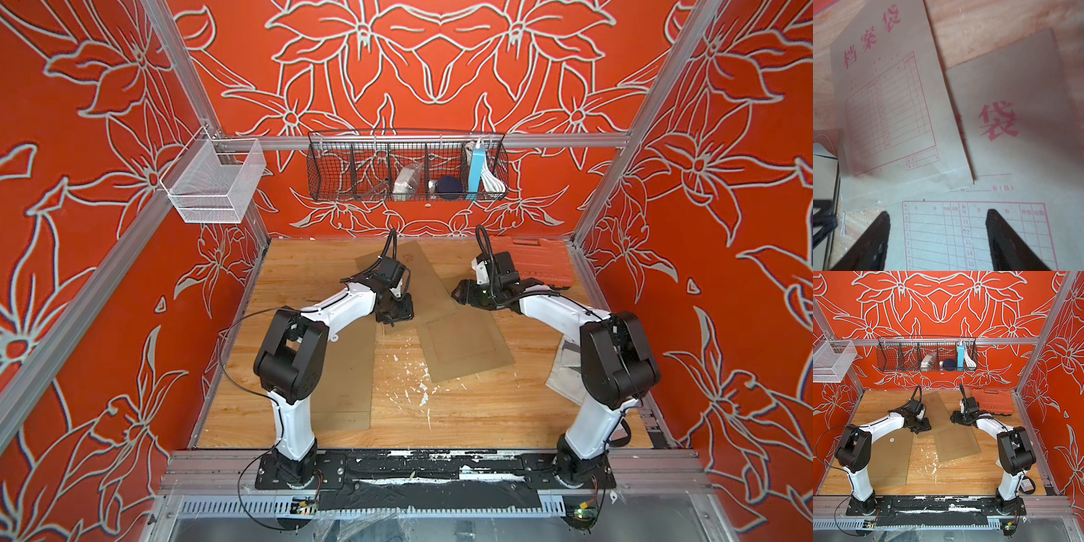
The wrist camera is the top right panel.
Q1. How far must I push the gripper forward so the fingertips line up with the back file bag seen at (1038, 153), in cm? Round it. Tell me briefly.
A1. 6cm ahead.

Q2. Lateral offset direction of the back file bag seen at (1038, 153) relative to the TCP: left or right? Tell me briefly.
A2. Right, judging by the image.

